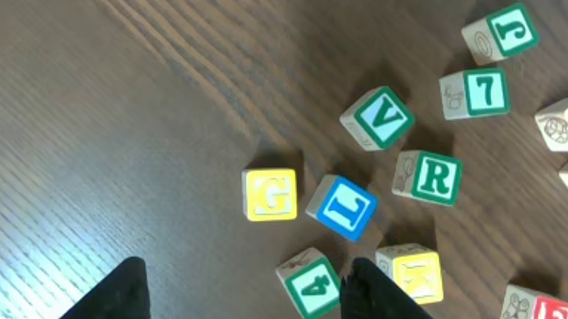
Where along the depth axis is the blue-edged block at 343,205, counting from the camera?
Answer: 11.6 in.
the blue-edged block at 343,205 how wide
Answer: 1.4 in.
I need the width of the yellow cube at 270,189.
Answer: 1.2 in.
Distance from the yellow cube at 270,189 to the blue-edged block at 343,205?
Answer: 1.8 in.
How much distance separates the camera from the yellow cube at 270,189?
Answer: 11.5 in.
